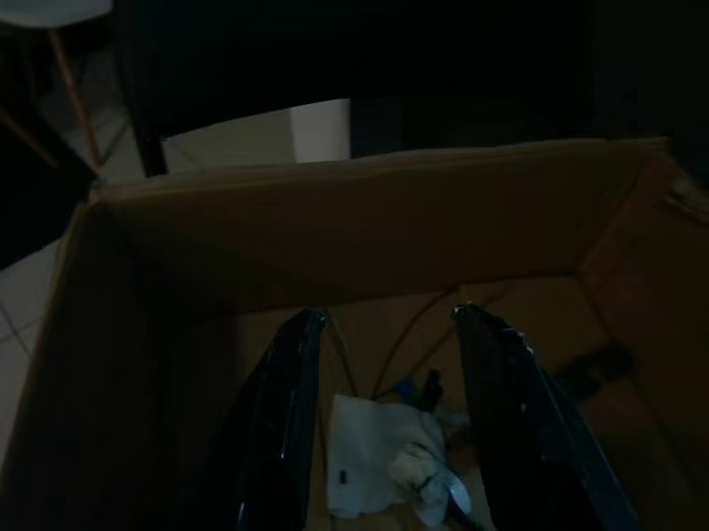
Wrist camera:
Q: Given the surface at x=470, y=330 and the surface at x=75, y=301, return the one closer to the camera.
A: the surface at x=470, y=330
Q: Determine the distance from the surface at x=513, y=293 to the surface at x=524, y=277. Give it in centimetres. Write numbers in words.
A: two centimetres
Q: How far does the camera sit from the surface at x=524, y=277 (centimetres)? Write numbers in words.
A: forty-six centimetres
